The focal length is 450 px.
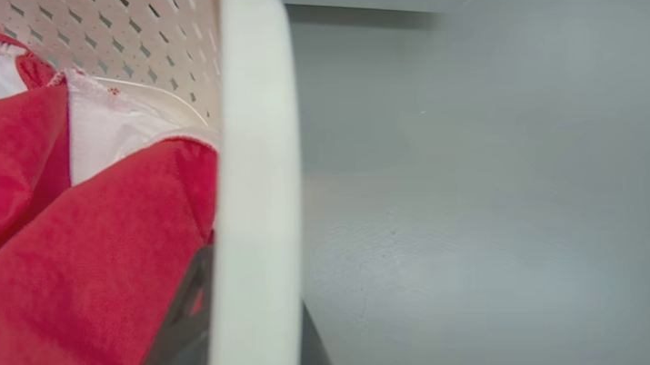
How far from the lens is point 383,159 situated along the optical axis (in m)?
0.22

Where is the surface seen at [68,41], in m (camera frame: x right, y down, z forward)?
(-0.113, -0.063, 0.193)

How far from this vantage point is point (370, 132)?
0.23 metres

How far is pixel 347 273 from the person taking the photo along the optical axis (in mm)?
201

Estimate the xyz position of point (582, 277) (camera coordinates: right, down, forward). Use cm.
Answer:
(13.2, 5.0, 24.9)

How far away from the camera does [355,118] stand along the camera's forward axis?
22.6cm

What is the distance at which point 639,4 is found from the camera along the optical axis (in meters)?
0.31

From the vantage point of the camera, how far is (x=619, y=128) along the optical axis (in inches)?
11.41

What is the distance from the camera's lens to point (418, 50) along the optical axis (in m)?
0.24

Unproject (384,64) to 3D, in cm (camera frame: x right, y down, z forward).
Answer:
(2.7, -5.6, 23.4)

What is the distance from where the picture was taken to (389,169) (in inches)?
8.64

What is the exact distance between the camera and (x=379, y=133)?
0.736 feet
